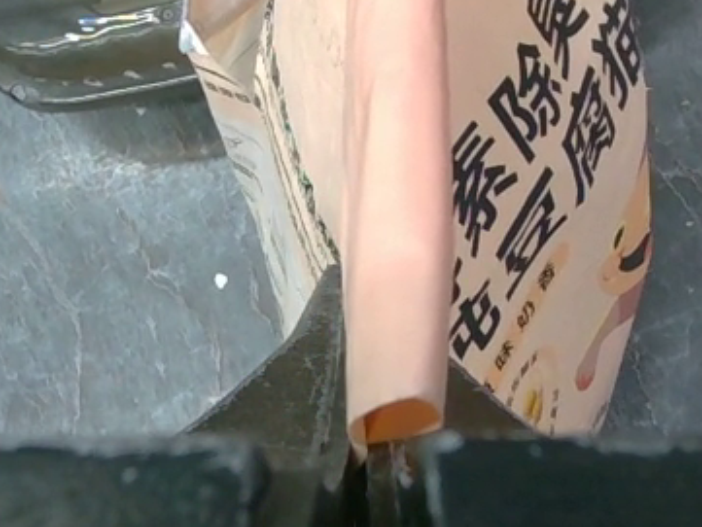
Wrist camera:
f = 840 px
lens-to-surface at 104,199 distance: 17.0 inches
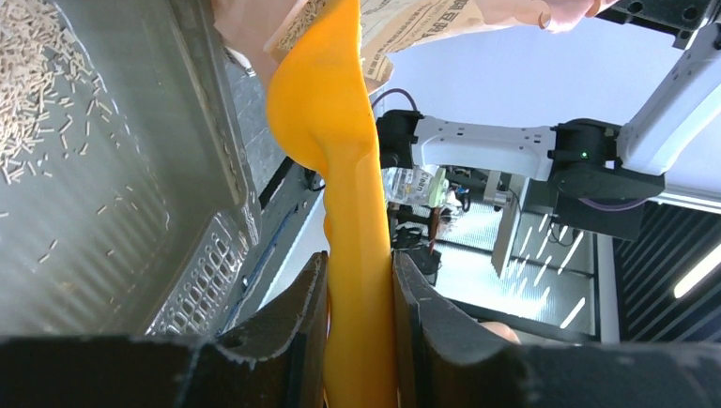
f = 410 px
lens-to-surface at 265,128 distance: 18.9 inches
